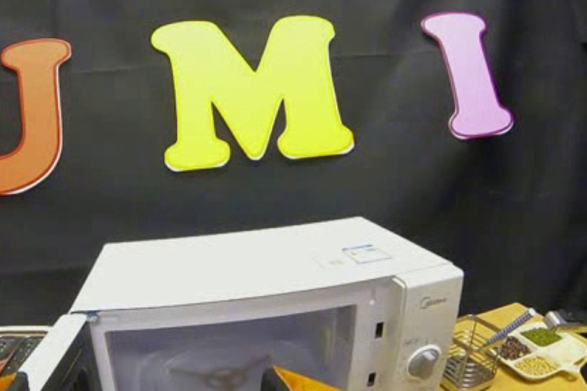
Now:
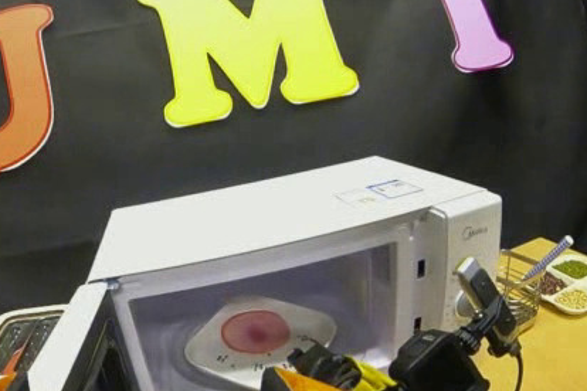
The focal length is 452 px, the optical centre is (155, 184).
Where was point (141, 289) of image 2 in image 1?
[117, 323]
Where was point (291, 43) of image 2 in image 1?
[293, 99]
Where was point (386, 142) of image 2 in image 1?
[373, 203]
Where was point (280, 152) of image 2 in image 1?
[269, 204]
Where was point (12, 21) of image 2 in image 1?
[32, 53]
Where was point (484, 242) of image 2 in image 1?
[441, 312]
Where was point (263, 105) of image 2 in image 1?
[259, 157]
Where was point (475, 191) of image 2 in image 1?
[440, 264]
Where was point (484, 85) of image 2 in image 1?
[479, 151]
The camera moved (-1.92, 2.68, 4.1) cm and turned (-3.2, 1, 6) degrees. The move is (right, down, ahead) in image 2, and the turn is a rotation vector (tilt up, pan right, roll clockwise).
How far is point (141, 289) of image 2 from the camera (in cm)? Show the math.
In image 1: (117, 323)
Lens distortion: too large to triangulate
Estimated depth ≈ 34.1 cm
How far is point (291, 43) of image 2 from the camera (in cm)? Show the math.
In image 1: (293, 99)
Lens distortion: too large to triangulate
Estimated depth ≈ 69.1 cm
